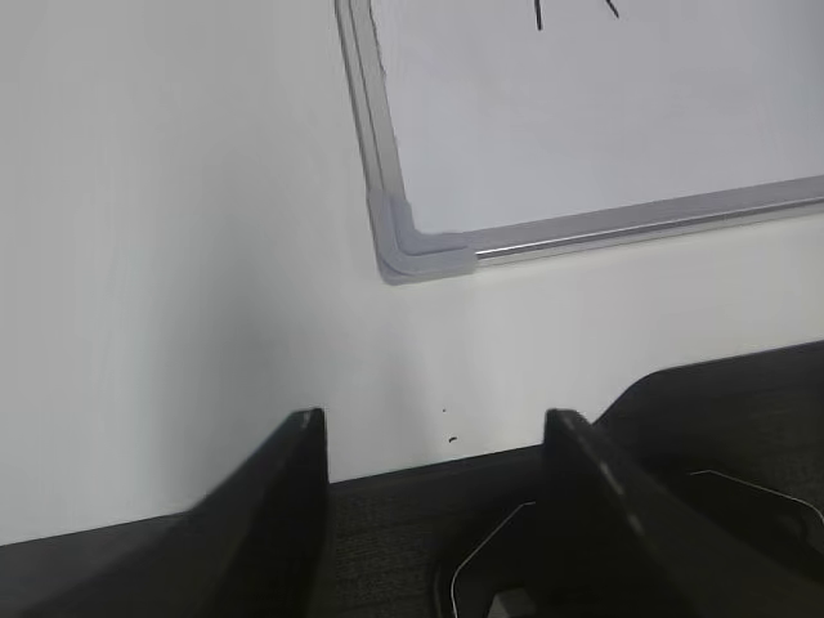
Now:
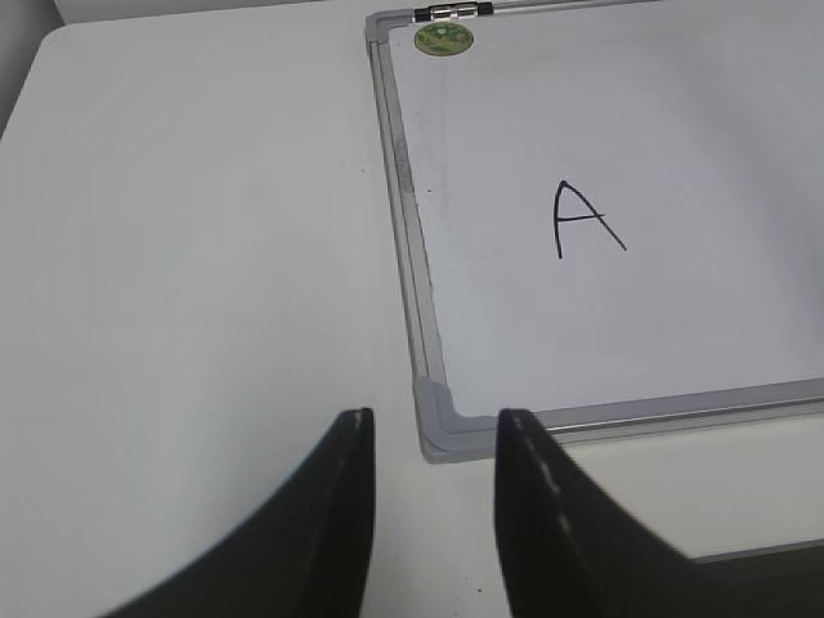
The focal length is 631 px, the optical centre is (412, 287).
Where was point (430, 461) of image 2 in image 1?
[390, 283]
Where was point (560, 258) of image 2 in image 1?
[539, 29]
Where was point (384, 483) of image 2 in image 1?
[340, 310]
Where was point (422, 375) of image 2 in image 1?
[377, 188]
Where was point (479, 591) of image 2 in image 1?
[444, 411]
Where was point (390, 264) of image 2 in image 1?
[332, 42]
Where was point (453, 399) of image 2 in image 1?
[413, 215]
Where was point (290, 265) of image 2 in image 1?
[205, 46]
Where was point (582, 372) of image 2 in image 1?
[558, 178]
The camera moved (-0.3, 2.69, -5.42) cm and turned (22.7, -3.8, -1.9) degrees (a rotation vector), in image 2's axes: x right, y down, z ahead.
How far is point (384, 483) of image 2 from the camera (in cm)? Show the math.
Match in image 1: (340, 310)
Lens distortion: small
Without the rotation = (340, 310) rotated by (-22.7, 3.8, 1.9) degrees = (372, 575)
Parallax in y = 575 - 483 = 92 px
Pixels from centre = 575 - 287 = 288 px
Depth = (focal length * move down - pixels from centre * move ahead) / parallax = (631 * 2.69 - 288 * (-5.42)) / 92 = (1697.39 - (-1560.96)) / 92 = 3258.35 / 92 = 35.4 cm
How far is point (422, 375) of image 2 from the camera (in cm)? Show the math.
Match in image 1: (377, 188)
Lens distortion: small
Without the rotation = (377, 188) rotated by (-22.7, 3.8, 1.9) degrees = (418, 441)
Parallax in y = 441 - 375 = 66 px
Pixels from centre = 441 - 287 = 154 px
Depth = (focal length * move down - pixels from centre * move ahead) / parallax = (631 * 2.69 - 154 * (-5.42)) / 66 = (1697.39 - (-834.68)) / 66 = 2532.07 / 66 = 38.4 cm
